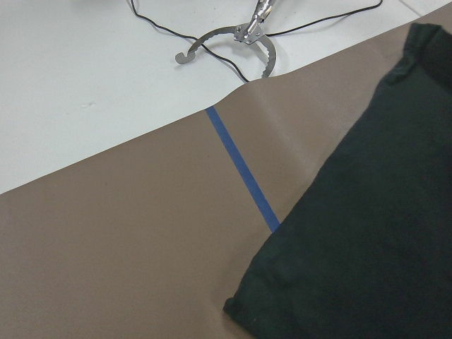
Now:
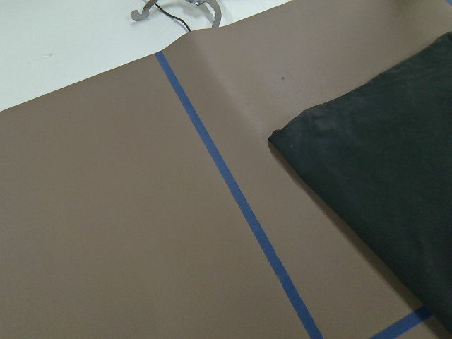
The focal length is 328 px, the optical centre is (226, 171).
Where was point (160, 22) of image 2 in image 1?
[207, 64]
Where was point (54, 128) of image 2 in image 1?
[88, 203]
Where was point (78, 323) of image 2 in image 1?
out of view
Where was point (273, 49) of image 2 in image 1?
[350, 101]
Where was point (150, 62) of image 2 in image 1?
[201, 120]
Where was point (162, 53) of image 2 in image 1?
[213, 109]
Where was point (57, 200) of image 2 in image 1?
[89, 301]
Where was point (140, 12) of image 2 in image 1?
[185, 54]
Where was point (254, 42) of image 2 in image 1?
[325, 93]
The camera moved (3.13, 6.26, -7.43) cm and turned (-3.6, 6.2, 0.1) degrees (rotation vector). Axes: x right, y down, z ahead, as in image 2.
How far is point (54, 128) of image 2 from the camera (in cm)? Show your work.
Match in image 1: (88, 203)
Lens distortion: small
Corrected for the turn = (88, 203) rotated by (3.6, -6.2, -0.1) degrees = (45, 184)
Disparity in y = 184 - 128 = 56 px
Pixels from centre = 184 - 171 = 13 px
Depth = (focal length · move down - pixels from centre · move ahead) / disparity = (328 · 6.26 - 13 · (-7.43)) / 56 = (2053.28 - (-96.59)) / 56 = 2149.87 / 56 = 38.4 cm
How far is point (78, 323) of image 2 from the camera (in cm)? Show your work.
Match in image 1: out of view, so can't triangulate
Depth by eye ≈ 29.3 cm
